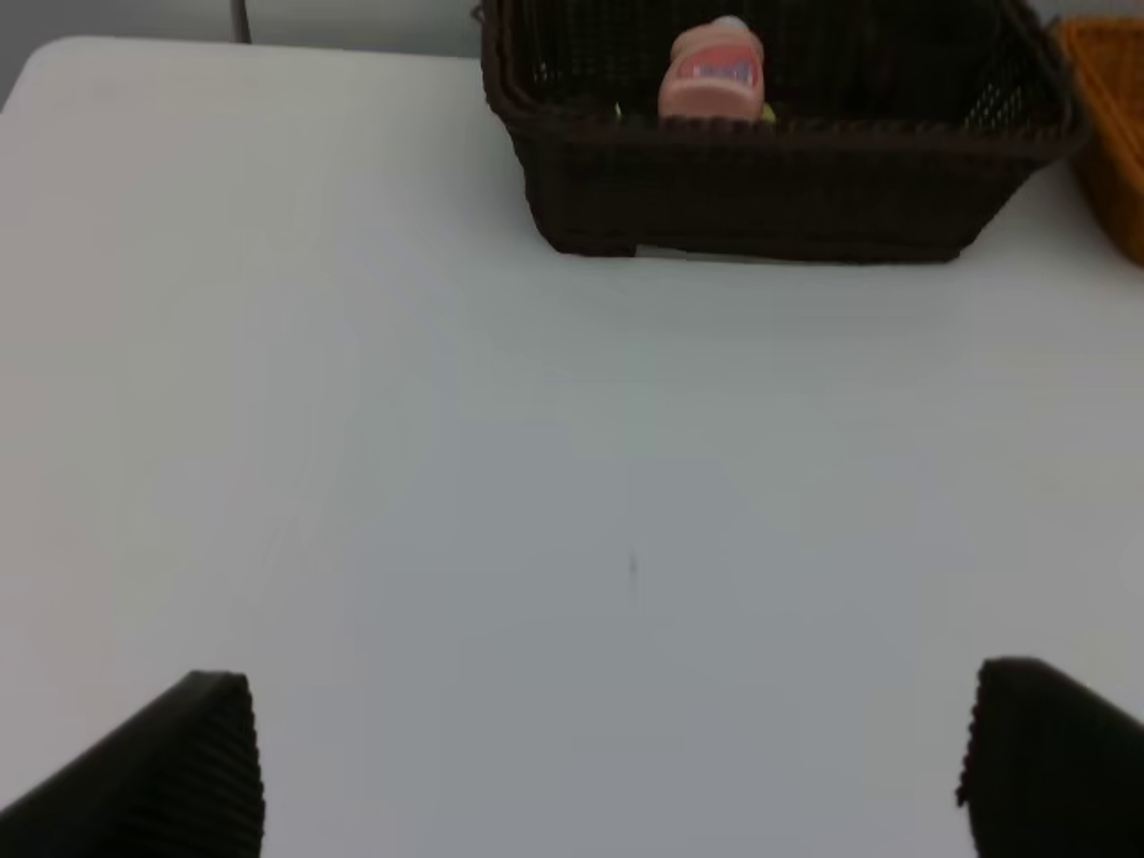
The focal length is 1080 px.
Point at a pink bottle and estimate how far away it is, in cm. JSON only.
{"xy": [712, 79], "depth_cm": 56.6}
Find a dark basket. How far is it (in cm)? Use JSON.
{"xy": [864, 177], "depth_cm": 53.6}
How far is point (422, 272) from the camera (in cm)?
56.7
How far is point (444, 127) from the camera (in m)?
0.638
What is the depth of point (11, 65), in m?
0.697
